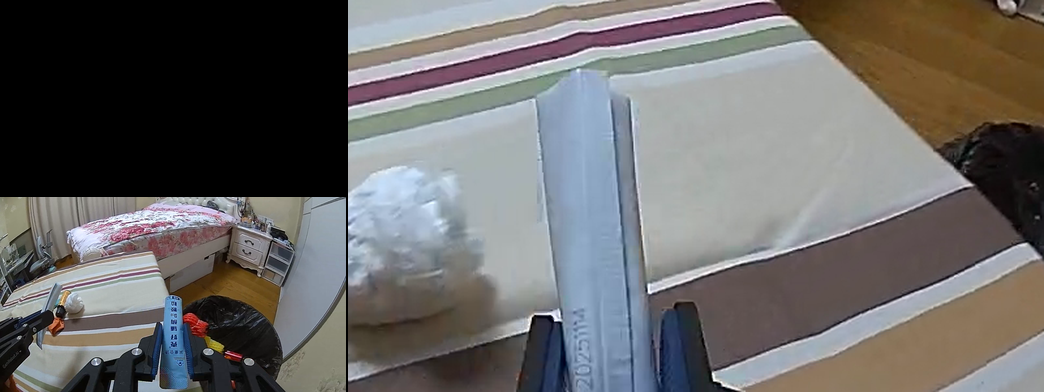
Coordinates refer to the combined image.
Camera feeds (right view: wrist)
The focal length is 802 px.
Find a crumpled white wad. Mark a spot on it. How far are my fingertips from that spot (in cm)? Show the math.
Where the fingertips would meet: at (610, 351), depth ≈ 13.1 cm
Crumpled white wad: at (401, 244), depth ≈ 18.6 cm
Ahead = object depth - fingertip depth = 18.6 - 13.1 = 5.5 cm
Right of the fingertips ≈ -5.0 cm
Down from the fingertips ≈ -1.0 cm
Total distance = √(ahead² + right² + down²) = √(5.5² + (-5.0)² + (-1.0)²) = 7.5 cm
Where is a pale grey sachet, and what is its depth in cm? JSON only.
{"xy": [592, 308], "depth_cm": 11.6}
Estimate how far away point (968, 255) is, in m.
0.239
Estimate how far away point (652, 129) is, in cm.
27.5
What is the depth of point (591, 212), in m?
0.125
